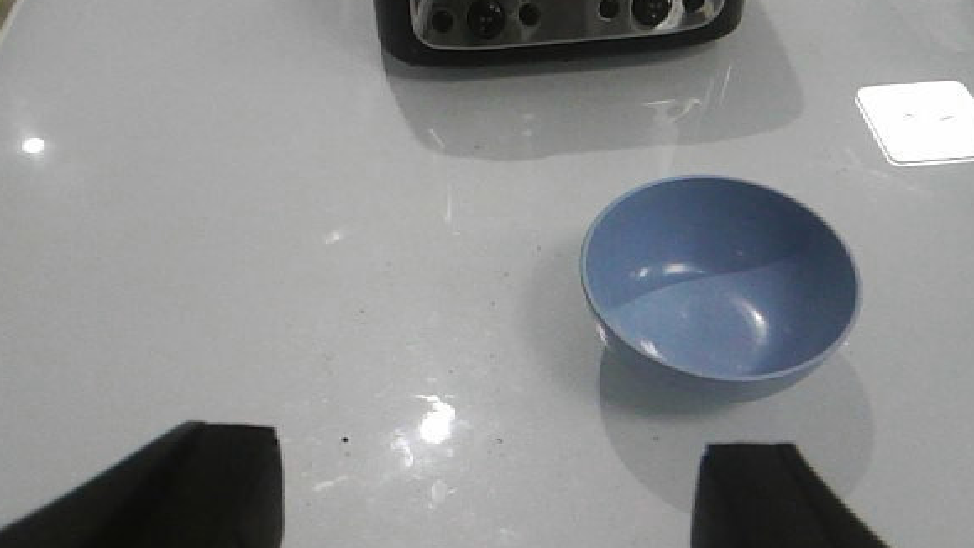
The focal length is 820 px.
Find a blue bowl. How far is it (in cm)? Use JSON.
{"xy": [719, 283], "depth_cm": 46.0}
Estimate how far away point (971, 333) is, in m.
0.442
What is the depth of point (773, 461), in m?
0.103
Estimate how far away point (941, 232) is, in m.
0.490
